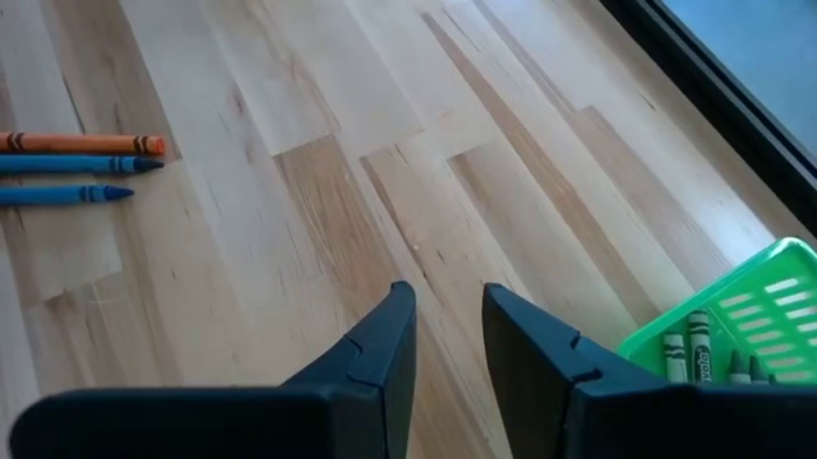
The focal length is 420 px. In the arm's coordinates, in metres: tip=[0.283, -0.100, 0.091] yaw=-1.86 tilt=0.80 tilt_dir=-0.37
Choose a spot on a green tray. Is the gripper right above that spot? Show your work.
Green tray: at (739, 333)
Where the gripper would land: (419, 355)
Gap right in the picture ≈ 0.171 m
Gap up in the picture ≈ 0.014 m
Picture right, in the arm's axes = (cos(yaw), sin(yaw)) = (cos(-1.86), sin(-1.86)) = (-0.285, -0.958)
Picture up, in the arm's axes = (-sin(yaw), cos(yaw)) = (0.958, -0.285)
Move = gap right × picture right + gap up × picture up = 0.171 × (-0.285, -0.958) + 0.014 × (0.958, -0.285) = (-0.035, -0.168) m
Goal = tip + move = (0.283, -0.100) + (-0.035, -0.168) = (0.248, -0.268) m
Distance to move = √((-0.035)² + (-0.168)²) = 0.172 m
Lined up (within 0.02 m)? 0.172 ≥ 0.02, so no
